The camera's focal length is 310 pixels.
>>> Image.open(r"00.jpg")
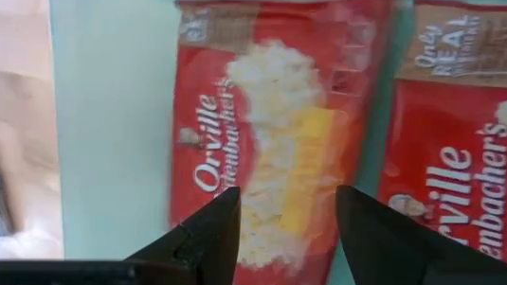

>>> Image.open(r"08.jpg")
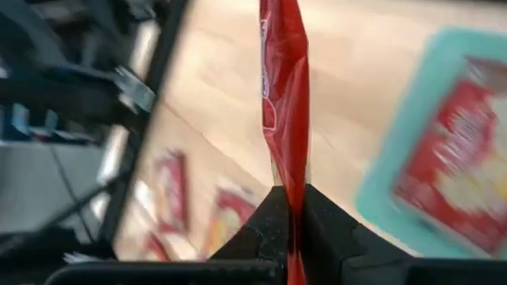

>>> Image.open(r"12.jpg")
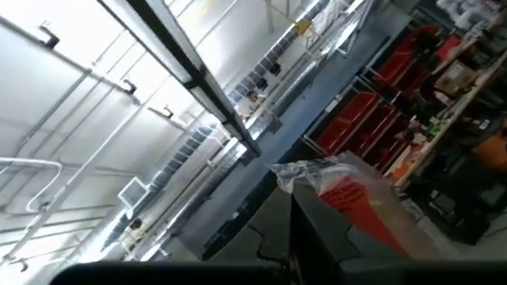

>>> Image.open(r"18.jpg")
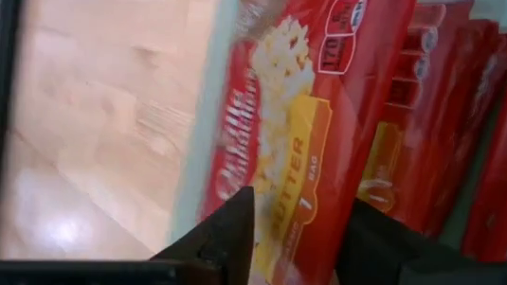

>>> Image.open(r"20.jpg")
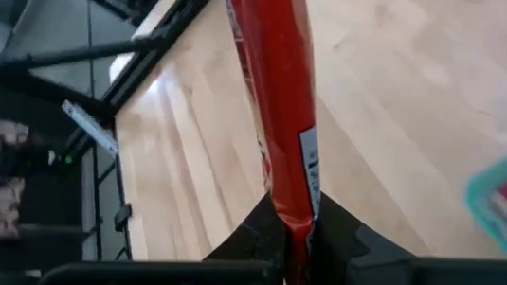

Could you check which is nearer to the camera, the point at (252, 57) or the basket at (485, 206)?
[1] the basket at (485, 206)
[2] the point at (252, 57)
[2] the point at (252, 57)
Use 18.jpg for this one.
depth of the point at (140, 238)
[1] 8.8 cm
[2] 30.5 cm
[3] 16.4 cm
[2] 30.5 cm
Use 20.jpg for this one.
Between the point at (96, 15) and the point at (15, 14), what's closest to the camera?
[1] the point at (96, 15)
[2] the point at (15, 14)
[1] the point at (96, 15)
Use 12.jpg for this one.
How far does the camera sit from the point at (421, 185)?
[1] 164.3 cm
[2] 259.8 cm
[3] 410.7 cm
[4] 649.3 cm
[2] 259.8 cm
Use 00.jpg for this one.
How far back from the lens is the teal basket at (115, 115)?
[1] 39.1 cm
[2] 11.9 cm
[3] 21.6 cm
[3] 21.6 cm
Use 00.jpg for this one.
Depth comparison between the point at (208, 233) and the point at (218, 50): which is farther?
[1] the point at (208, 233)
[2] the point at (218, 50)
[2] the point at (218, 50)
